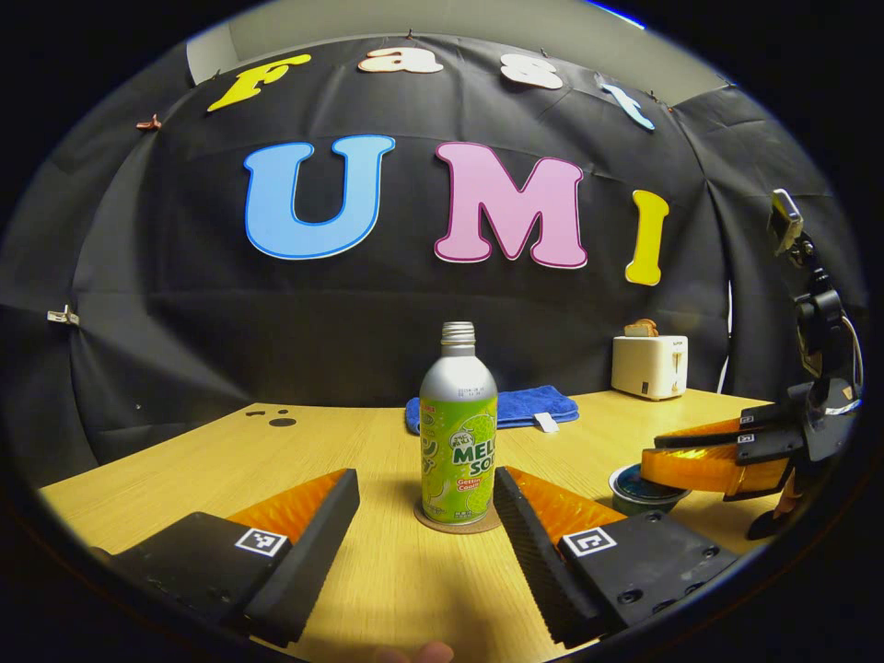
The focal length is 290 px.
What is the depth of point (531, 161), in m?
0.512
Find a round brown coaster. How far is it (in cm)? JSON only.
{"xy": [490, 521], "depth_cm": 20.9}
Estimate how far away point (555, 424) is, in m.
0.469
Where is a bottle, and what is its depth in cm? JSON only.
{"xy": [458, 389], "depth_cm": 20.5}
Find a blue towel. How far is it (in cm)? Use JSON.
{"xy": [540, 399], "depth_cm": 57.2}
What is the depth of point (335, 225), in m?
0.499
